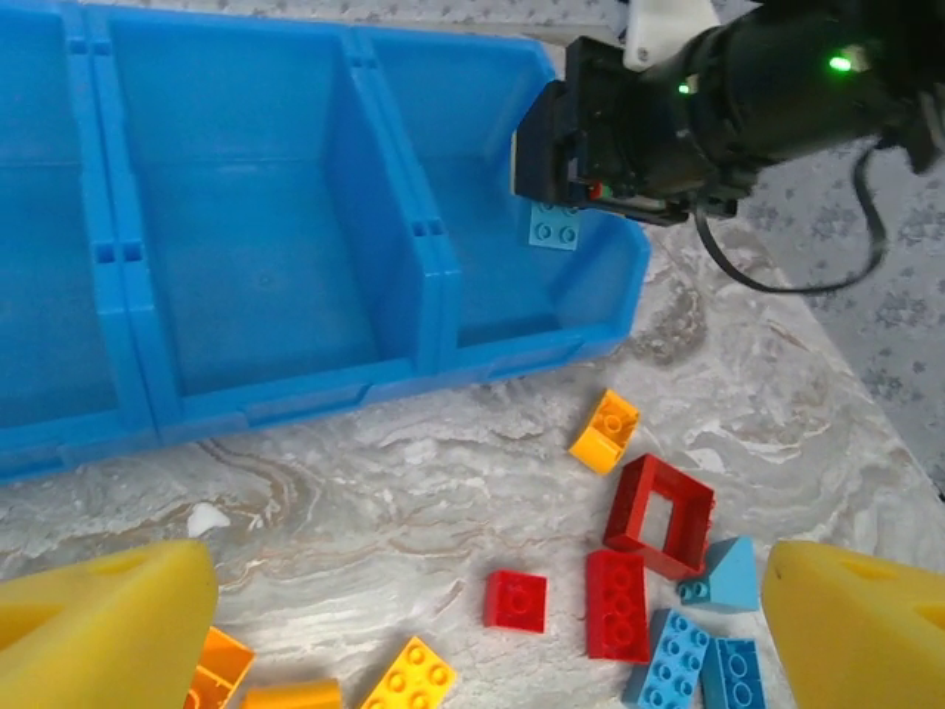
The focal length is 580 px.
Q: Give the up/down error between the gripper's forward axis and the small red brick at pixel (517,600), measured in the wrist camera view.
Options: 8.1 inches up | 8.1 inches down
A: 8.1 inches down
Q: Does the orange brick at pixel (606,429) appear on the right-hand side relative to the gripper?
Options: Yes | No
A: Yes
Q: need to line the fingers up with the small red brick at pixel (517,600), which way, left or right?
Options: left | right
A: right
Q: distance left right from fingers to the bin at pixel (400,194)?
Options: 2.0 inches to the left | 2.0 inches to the right
A: 2.0 inches to the left
